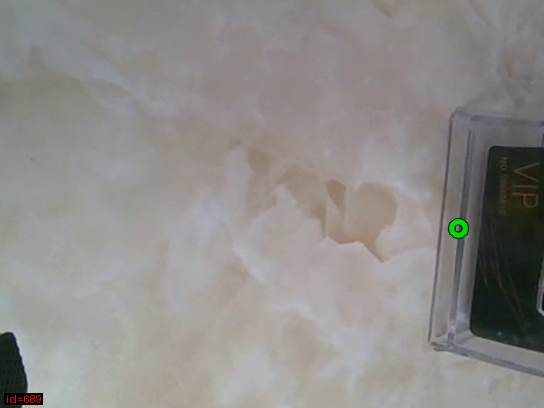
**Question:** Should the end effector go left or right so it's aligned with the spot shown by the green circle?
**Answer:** right

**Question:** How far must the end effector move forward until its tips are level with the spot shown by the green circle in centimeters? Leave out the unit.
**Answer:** 14

